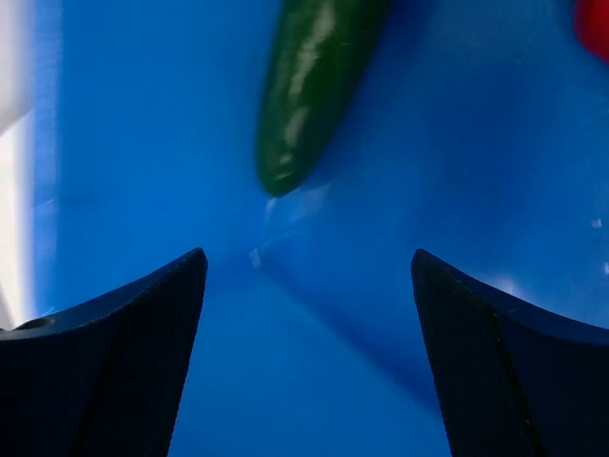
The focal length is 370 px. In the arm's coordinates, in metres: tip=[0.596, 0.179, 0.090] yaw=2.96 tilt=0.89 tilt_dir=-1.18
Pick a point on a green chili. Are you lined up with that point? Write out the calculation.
Green chili: at (304, 86)
Spot straight below the gripper: (376, 237)
Gap right in the image ≈ -0.020 m
Gap up in the image ≈ 0.076 m
Image right, in the arm's axes = (cos(yaw), sin(yaw)) = (cos(2.96), sin(2.96)) = (-0.984, 0.181)
Image up, in the arm's axes = (-sin(yaw), cos(yaw)) = (-0.181, -0.984)
Move = gap right × image right + gap up × image up = -0.020 × (-0.984, 0.181) + 0.076 × (-0.181, -0.984) = (0.006, -0.078) m
Goal = tip + move = (0.596, 0.179) + (0.006, -0.078) = (0.602, 0.101) m
Length of the move = √(0.006² + (-0.078)²) = 0.078 m
Lined up (within 0.02 m)? 0.078 ≥ 0.02, so no
